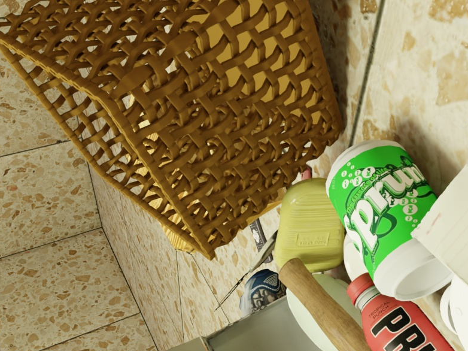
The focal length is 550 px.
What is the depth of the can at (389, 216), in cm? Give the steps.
Edges: (355, 144), (431, 293)
Physical span across the view ~ 15.4 cm
Span in the image = sqrt((431 - 355)**2 + (293 - 144)**2) = 167 px
Depth = focal length * physical span / span in the image = 550 * 15.4 / 167 = 50.7 cm
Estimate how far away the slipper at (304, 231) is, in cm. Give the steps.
Edges: (311, 178), (311, 273)
Physical span across the view ~ 11.8 cm
Span in the image = 273 - 178 = 95 px
Depth = focal length * physical span / span in the image = 550 * 11.8 / 95 = 68.3 cm
